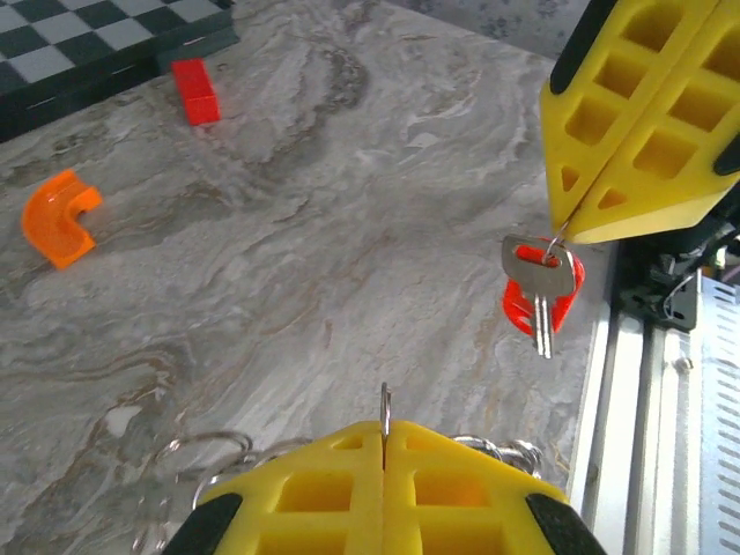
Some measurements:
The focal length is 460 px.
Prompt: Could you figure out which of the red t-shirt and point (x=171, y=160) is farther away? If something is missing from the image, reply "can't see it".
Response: can't see it

Prompt: Depth estimate for the keys, please. If something is missing from the image, reply "can't see it".
Response: 14.3 cm

Prompt: What's the depth of point (x=584, y=407) in this frame?
Response: 33.9 cm

Prompt: Could you tell me how far apart point (x=568, y=427) and point (x=569, y=96) really are?
Response: 27.9 cm

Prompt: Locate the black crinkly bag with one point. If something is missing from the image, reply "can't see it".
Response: can't see it

